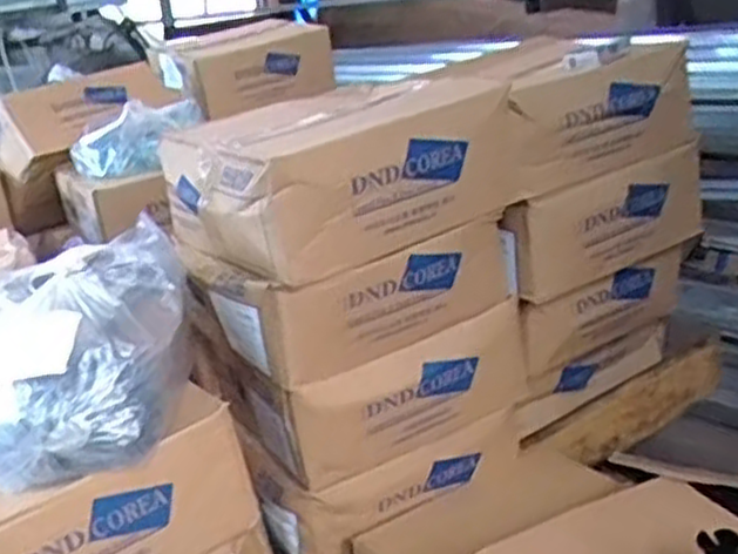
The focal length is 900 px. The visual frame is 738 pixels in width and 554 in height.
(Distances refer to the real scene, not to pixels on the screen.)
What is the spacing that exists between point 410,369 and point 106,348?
0.34 meters

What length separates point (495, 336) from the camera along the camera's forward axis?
1.11 meters

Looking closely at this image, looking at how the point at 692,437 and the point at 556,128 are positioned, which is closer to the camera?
the point at 556,128

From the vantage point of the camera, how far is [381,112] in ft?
3.66

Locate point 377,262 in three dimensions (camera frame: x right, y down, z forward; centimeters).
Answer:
(0.9, -1.5, 94.7)

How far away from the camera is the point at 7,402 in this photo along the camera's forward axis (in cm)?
81.5

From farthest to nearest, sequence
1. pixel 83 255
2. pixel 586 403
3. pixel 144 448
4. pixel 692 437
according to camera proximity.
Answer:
pixel 692 437 → pixel 586 403 → pixel 83 255 → pixel 144 448

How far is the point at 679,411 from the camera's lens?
4.745 ft

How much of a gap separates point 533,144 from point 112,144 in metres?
0.79

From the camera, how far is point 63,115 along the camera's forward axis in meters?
1.70

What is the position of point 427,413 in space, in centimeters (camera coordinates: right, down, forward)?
(6.8, 15.8, 104.3)

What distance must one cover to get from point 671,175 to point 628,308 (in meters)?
0.18

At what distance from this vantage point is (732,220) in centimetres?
226.0

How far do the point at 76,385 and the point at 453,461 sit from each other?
479mm

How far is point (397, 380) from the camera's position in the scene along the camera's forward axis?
1.00 m

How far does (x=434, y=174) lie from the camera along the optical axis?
0.98 m

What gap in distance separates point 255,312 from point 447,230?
0.764 ft

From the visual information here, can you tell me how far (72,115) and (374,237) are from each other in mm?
1000

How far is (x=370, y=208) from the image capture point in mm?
925

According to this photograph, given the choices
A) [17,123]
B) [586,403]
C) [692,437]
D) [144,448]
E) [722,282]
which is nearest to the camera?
[144,448]

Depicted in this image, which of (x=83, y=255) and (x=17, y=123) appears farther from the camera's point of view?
(x=17, y=123)

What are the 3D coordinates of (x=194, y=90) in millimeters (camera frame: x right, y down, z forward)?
(-393, -418, 2004)

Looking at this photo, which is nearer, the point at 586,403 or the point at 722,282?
the point at 586,403
